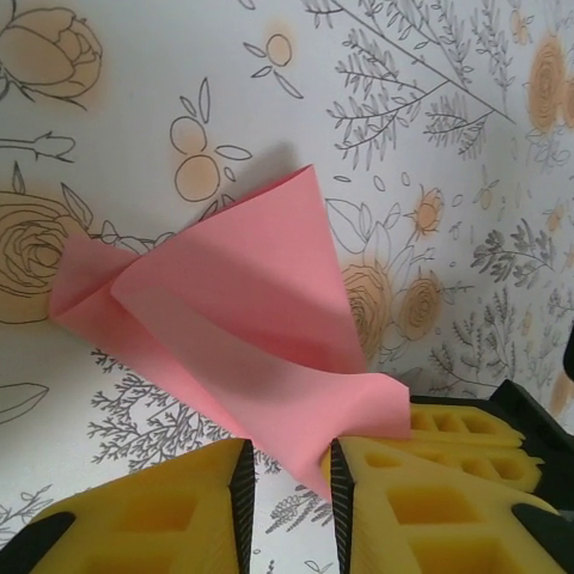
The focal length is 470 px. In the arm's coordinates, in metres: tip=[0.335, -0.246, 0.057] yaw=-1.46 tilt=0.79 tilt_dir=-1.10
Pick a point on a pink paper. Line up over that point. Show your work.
Pink paper: pixel (230, 316)
Spot straight below the gripper: (189, 398)
Gap right in the image ≈ 0.013 m
Gap up in the image ≈ 0.020 m
Image right, in the arm's axes = (cos(yaw), sin(yaw)) = (cos(-1.46), sin(-1.46)) = (0.111, -0.994)
Image up, in the arm's axes = (-sin(yaw), cos(yaw)) = (0.994, 0.111)
Move = gap right · image right + gap up · image up = 0.013 · (0.111, -0.994) + 0.020 · (0.994, 0.111) = (0.021, -0.011) m
Goal = tip + move = (0.335, -0.246) + (0.021, -0.011) = (0.356, -0.257) m
Distance to move = √(0.021² + (-0.011)²) = 0.024 m
Already lined up (within 0.02 m)? 0.024 ≥ 0.02, so no
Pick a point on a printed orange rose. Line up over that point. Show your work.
Printed orange rose: pixel (368, 289)
Spot straight below the gripper: (189, 398)
Gap right in the image ≈ 0.074 m
Gap up in the image ≈ 0.018 m
Image right, in the arm's axes = (cos(yaw), sin(yaw)) = (cos(-1.46), sin(-1.46)) = (0.111, -0.994)
Image up, in the arm's axes = (-sin(yaw), cos(yaw)) = (0.994, 0.111)
Move = gap right · image right + gap up · image up = 0.074 · (0.111, -0.994) + 0.018 · (0.994, 0.111) = (0.026, -0.072) m
Goal = tip + move = (0.335, -0.246) + (0.026, -0.072) = (0.361, -0.318) m
Distance to move = √(0.026² + (-0.072)²) = 0.077 m
Already lined up (within 0.02 m)? 0.077 ≥ 0.02, so no
